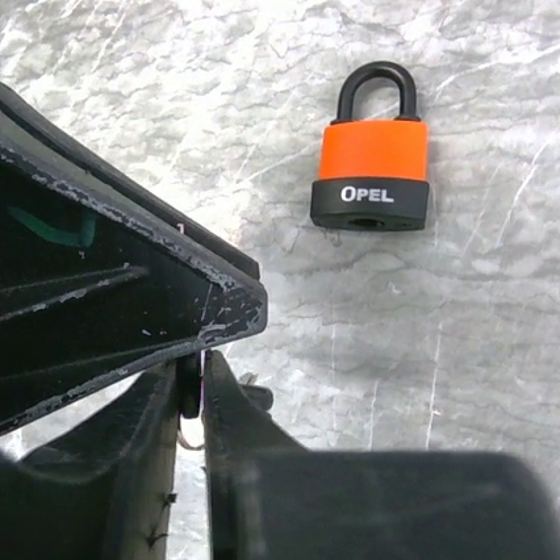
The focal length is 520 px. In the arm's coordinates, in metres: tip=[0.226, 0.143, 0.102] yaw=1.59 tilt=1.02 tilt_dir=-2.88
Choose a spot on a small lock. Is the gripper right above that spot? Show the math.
Small lock: pixel (371, 187)
Going straight down, the gripper lands at: (275, 355)
Error right in the picture ≈ 0.046 m
Error up in the picture ≈ 0.067 m
Picture right, in the arm's axes = (cos(yaw), sin(yaw)) = (cos(1.59), sin(1.59)) = (-0.019, 1.000)
Picture up, in the arm's axes = (-sin(yaw), cos(yaw)) = (-1.000, -0.019)
Move = error right × picture right + error up × picture up = 0.046 × (-0.019, 1.000) + 0.067 × (-1.000, -0.019) = (-0.068, 0.045) m
New position = tip + move = (0.226, 0.143) + (-0.068, 0.045) = (0.158, 0.188) m
Distance to move = √((-0.068)² + 0.045²) = 0.082 m
Lined up (within 0.02 m)? 0.082 ≥ 0.02, so no
